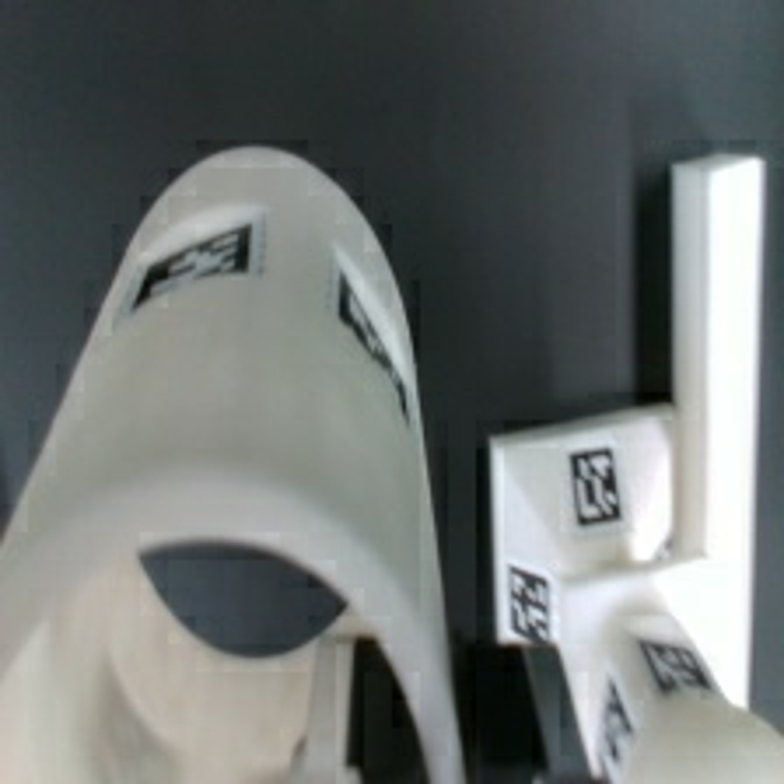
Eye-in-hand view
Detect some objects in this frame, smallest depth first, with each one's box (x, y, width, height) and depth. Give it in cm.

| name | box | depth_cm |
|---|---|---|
| white rectangular bar | [672, 154, 91, 550] | 22.4 |
| white plastic lamp base | [490, 158, 294, 626] | 24.8 |

